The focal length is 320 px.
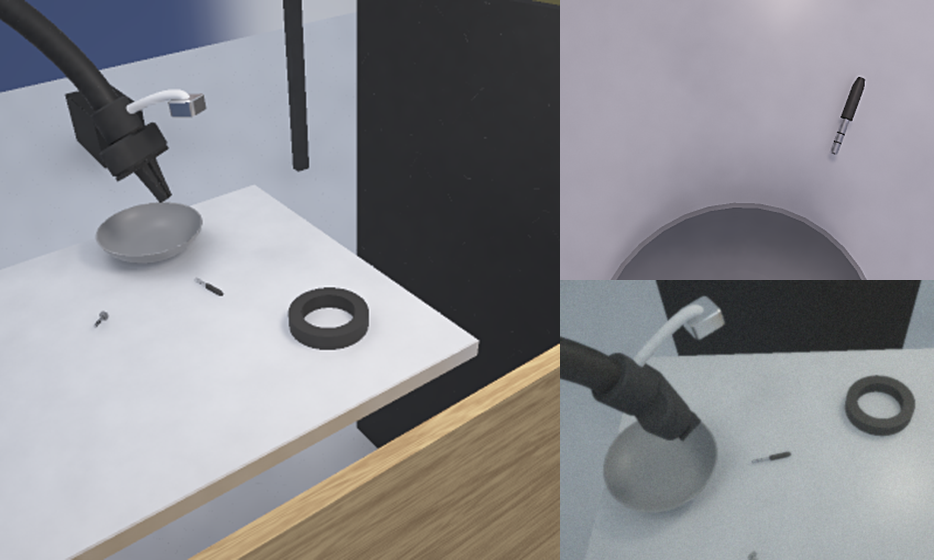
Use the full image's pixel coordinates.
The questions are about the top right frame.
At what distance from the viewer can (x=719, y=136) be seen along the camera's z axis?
25.3 centimetres

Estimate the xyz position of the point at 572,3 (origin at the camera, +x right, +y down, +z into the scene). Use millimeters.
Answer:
(-137, -110, 262)

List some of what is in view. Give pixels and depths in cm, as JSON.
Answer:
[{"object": "plug", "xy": [848, 113], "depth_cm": 24.3}]

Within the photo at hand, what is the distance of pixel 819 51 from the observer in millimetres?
256

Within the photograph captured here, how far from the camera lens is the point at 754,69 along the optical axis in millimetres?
256

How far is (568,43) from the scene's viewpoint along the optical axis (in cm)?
26.0

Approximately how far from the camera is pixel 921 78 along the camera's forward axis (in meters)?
0.254

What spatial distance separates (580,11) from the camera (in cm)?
26.1

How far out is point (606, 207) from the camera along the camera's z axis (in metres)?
0.251

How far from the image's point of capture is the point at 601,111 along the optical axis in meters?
0.256

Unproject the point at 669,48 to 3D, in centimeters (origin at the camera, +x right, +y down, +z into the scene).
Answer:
(-6.1, -7.3, 25.8)
